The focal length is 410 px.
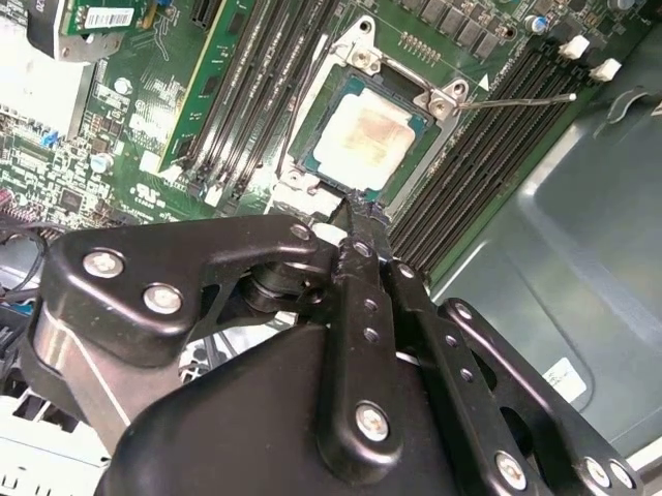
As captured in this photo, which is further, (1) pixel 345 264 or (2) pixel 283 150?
(2) pixel 283 150

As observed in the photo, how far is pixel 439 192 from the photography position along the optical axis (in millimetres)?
234

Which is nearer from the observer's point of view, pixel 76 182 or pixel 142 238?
pixel 142 238

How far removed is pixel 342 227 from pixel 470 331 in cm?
6.1

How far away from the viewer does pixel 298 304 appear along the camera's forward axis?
0.367ft

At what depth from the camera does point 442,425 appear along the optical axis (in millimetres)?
76

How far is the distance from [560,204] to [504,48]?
81mm

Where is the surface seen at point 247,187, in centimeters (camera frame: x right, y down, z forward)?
(-4.6, -3.3, 23.3)

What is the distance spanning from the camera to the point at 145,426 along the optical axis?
5.3cm

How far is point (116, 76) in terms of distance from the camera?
20.4 cm

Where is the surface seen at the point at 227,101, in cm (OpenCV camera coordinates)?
(-5.1, -7.3, 20.6)

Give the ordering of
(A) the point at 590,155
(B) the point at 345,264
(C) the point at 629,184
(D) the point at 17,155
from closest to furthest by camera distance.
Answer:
(B) the point at 345,264 → (C) the point at 629,184 → (A) the point at 590,155 → (D) the point at 17,155

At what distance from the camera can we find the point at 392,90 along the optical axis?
20.5cm

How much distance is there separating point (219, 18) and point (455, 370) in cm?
15.7

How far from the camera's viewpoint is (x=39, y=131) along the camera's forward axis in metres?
0.217

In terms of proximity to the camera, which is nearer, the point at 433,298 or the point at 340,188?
the point at 340,188

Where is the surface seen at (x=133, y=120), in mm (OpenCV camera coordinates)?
(-103, -66, 215)

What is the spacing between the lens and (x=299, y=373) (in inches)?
2.83

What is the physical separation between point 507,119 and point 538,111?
0.63 inches

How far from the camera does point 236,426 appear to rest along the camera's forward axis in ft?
0.189

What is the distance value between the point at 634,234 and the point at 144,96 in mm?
232

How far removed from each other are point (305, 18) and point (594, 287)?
172mm

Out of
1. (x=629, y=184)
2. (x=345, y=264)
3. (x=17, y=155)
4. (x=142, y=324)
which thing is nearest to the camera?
(x=142, y=324)
